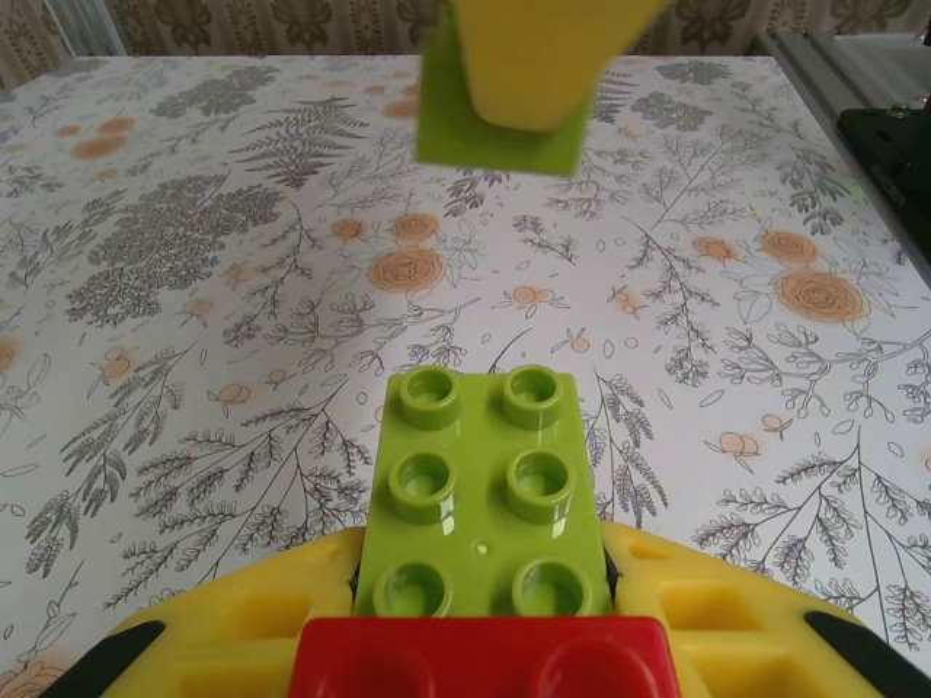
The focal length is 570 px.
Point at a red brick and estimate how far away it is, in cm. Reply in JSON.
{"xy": [489, 658], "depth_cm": 5.2}
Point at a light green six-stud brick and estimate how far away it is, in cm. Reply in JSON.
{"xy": [486, 487], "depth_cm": 8.0}
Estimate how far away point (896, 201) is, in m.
0.318
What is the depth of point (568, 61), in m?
0.084
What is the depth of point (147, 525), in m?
0.197
